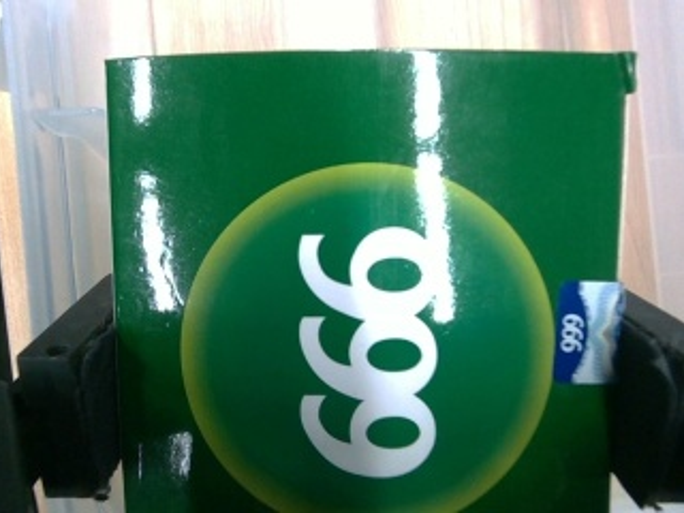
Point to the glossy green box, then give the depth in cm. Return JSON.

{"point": [368, 321], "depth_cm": 7}

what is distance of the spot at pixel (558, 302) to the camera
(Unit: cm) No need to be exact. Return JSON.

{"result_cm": 7}

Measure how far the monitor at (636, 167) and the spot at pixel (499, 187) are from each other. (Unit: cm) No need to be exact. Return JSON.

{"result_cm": null}

